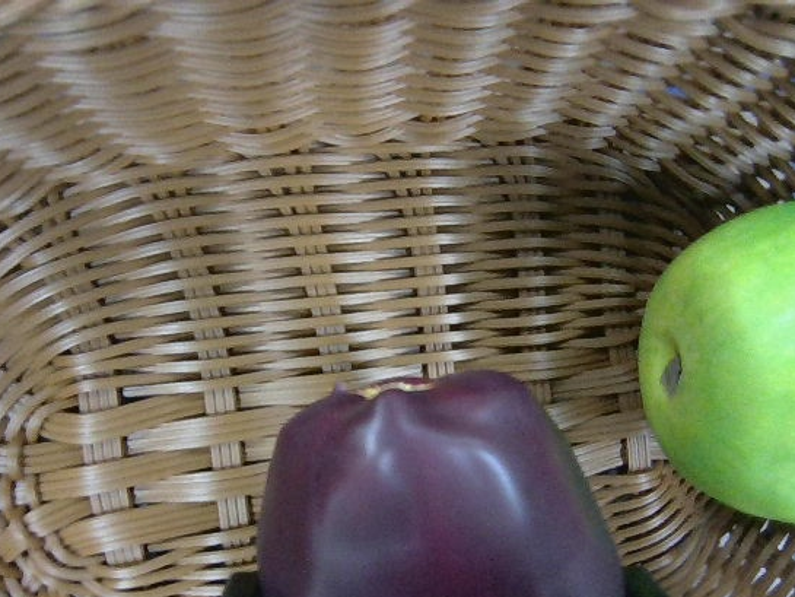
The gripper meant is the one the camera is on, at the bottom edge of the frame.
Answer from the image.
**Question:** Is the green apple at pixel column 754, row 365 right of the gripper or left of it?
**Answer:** Right

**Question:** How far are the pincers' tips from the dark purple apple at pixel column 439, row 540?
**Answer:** 3.1 cm

